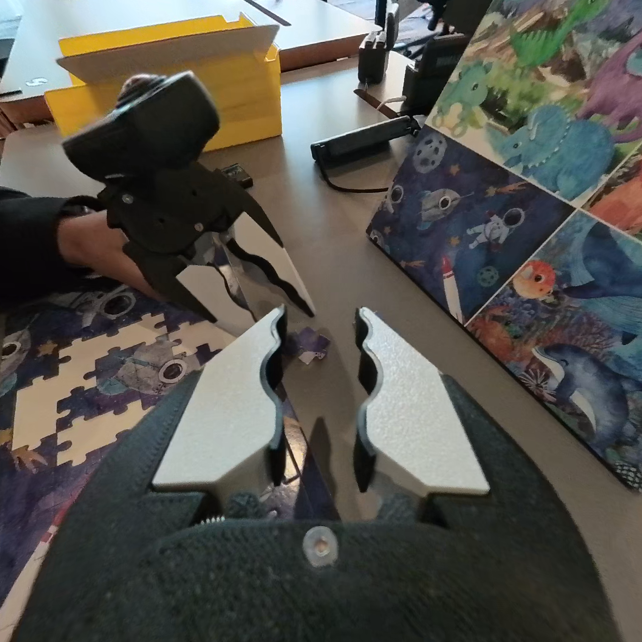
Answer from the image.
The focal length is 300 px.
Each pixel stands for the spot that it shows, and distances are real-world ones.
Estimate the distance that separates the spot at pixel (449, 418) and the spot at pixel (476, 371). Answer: approx. 190 mm
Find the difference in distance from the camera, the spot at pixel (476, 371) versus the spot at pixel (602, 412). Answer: approx. 48 mm
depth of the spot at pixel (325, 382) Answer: approx. 242 mm
